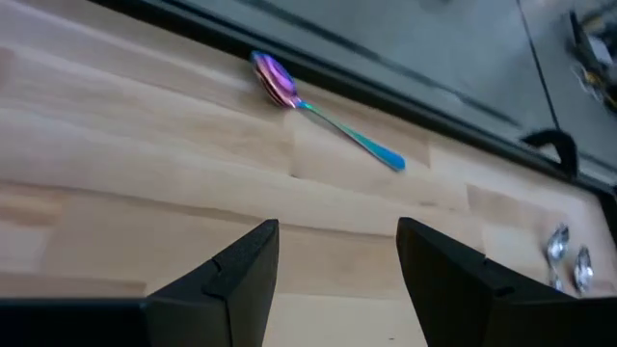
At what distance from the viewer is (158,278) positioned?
0.605ft

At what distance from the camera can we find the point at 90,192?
18.3 cm

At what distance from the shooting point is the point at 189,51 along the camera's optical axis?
246mm

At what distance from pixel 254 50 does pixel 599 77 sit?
500.9 centimetres

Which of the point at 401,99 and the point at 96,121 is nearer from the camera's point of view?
the point at 96,121

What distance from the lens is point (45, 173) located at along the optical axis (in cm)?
17.6

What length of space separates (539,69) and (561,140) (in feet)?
11.210

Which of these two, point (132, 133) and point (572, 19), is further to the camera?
point (572, 19)

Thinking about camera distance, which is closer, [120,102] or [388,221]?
[120,102]

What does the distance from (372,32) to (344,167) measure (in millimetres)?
1966

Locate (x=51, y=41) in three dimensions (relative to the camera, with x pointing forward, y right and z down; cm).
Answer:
(20.1, -16.9, -8.8)

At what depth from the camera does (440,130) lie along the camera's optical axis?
1.183 ft

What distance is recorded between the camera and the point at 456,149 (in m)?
0.372

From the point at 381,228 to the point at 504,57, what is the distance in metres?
3.258

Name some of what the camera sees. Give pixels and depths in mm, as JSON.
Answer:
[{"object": "black frame rail", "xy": [379, 96], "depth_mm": 313}, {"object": "purple-and-blue spoon", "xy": [323, 115], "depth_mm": 286}]

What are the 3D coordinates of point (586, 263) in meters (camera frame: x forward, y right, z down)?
(0.403, 0.359, 0.114)

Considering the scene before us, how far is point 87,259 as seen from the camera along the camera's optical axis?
0.171 meters

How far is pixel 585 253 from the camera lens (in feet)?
1.344
